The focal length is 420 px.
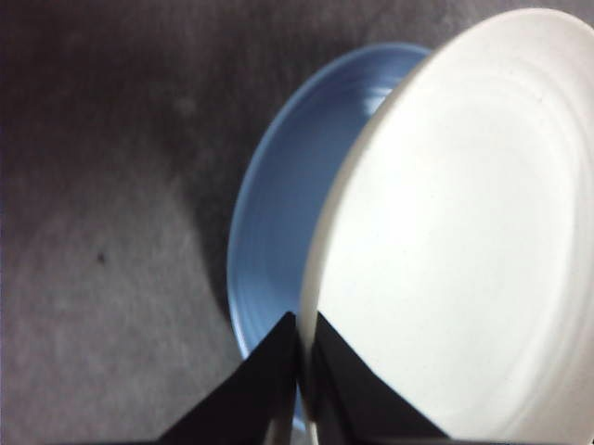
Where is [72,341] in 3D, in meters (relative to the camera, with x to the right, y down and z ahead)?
(-0.090, 0.046, 0.165)

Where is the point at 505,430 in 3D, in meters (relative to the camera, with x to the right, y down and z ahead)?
(0.098, 0.102, 0.207)

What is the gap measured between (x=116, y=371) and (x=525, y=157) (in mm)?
197

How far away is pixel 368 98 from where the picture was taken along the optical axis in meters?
0.215

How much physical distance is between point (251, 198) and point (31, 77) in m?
0.088

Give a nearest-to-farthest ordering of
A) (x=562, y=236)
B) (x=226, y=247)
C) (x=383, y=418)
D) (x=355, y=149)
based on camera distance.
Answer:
1. (x=383, y=418)
2. (x=355, y=149)
3. (x=226, y=247)
4. (x=562, y=236)

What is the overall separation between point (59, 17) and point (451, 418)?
0.226 meters

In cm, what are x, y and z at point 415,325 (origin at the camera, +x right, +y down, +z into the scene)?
(4.3, 4.0, 16.4)

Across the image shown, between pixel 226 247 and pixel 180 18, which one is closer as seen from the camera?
pixel 180 18

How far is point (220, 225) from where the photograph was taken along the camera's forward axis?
0.629 feet

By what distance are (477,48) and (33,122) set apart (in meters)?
0.150

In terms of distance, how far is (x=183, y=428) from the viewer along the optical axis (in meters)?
0.070

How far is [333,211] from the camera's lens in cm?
9.2

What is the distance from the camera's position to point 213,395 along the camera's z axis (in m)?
0.080

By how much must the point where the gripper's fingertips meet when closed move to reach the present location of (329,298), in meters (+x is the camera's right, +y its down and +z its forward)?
(0.007, -0.007, 0.005)

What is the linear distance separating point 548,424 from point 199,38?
0.246 meters

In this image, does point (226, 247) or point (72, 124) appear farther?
point (226, 247)

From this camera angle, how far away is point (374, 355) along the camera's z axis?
151mm

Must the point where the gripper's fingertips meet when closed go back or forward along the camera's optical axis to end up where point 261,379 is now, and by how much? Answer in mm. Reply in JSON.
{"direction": "back", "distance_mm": 38}

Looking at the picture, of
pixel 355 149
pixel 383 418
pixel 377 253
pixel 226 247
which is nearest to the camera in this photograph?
pixel 383 418

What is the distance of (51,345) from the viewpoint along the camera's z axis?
0.527 ft

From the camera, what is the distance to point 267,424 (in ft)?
0.251

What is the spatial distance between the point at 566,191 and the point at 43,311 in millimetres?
237

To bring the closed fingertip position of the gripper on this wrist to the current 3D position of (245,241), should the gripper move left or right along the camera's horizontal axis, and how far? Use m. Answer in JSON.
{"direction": "left", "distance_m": 0.026}

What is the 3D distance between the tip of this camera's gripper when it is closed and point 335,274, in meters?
0.017

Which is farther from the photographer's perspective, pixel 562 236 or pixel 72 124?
pixel 562 236

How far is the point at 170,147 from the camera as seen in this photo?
0.175 meters
